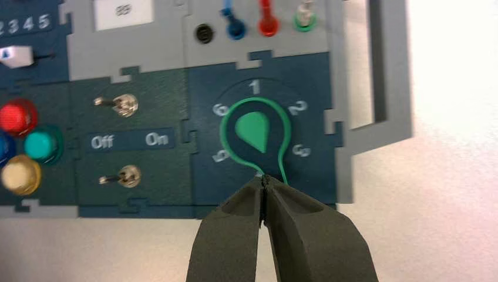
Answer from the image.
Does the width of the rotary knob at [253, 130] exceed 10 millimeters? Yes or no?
yes

